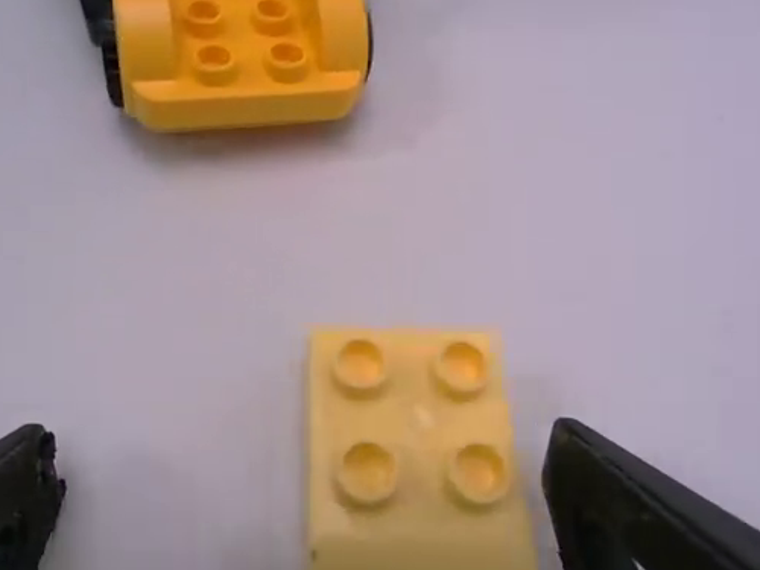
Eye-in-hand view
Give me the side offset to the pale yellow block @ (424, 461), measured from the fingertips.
Best guess: 1.9 cm right.

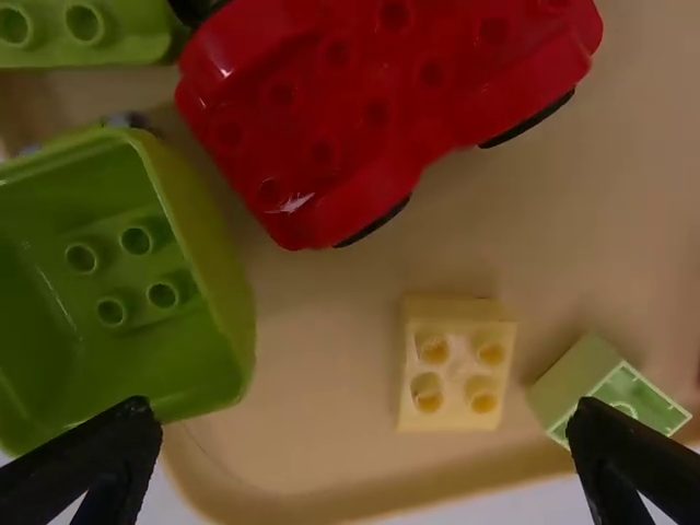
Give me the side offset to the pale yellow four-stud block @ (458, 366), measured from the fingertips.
Best guess: 2.9 cm right.

